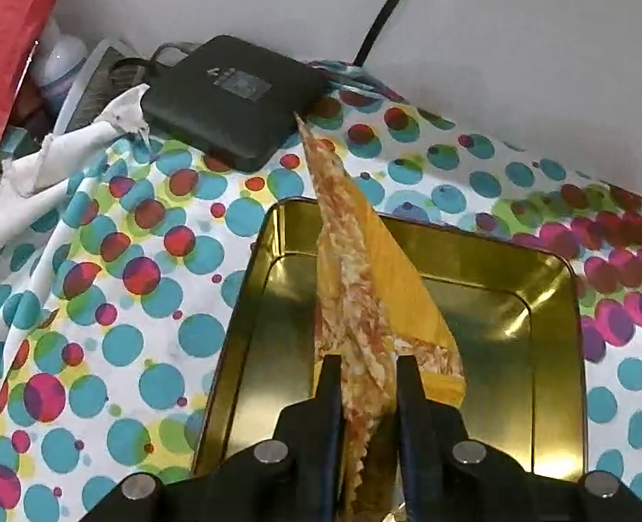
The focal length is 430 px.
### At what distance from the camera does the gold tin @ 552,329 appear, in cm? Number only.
20.0

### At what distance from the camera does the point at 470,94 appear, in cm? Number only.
29.8

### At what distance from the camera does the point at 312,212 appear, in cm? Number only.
20.7

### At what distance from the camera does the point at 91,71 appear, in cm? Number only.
33.1

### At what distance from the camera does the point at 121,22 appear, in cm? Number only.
33.6

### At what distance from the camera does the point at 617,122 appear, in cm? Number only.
26.0

